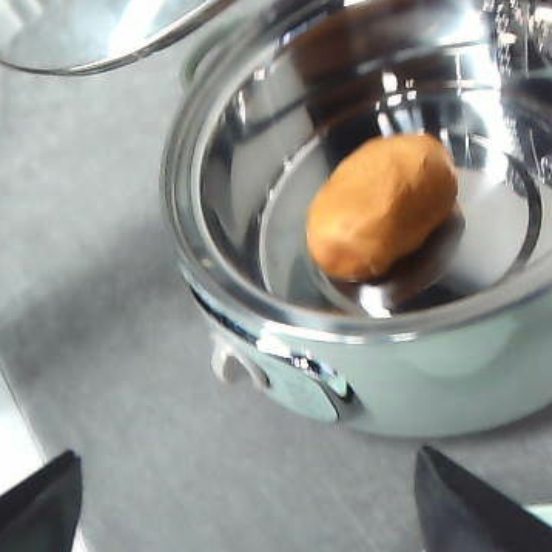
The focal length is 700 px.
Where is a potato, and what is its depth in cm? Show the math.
Pixel: (392, 190)
Opposite edges: (318, 266), (440, 144)
Apparent size = √((440 − 318)² + (266 − 144)²) = 173 px
Actual size ≈ 9.0 cm
Distance from the camera = focal length × actual size ÷ apparent size = 700 × 9.0 ÷ 173 = 36.4 cm
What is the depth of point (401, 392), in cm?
31.5
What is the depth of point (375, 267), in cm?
37.1
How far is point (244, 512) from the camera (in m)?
0.408
